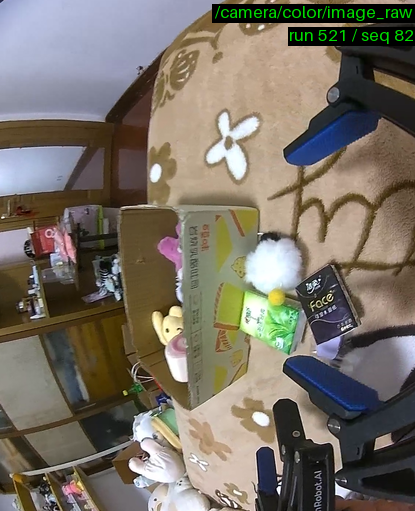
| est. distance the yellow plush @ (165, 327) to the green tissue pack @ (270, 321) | 167 mm |
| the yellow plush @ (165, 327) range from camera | 324 mm |
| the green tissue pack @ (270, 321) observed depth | 225 mm |
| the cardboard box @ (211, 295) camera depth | 222 mm |
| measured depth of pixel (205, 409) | 412 mm |
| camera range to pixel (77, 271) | 1100 mm |
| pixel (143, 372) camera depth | 1003 mm |
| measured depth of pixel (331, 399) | 61 mm |
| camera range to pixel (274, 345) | 224 mm |
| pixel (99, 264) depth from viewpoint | 1357 mm |
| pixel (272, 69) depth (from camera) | 194 mm |
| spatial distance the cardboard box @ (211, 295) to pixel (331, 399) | 166 mm |
